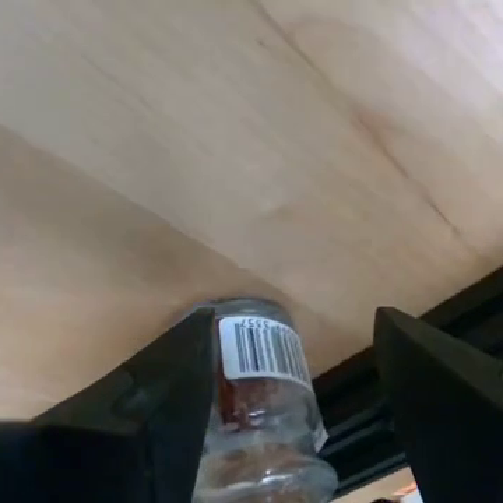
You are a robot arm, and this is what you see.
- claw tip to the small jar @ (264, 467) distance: 1.3 in
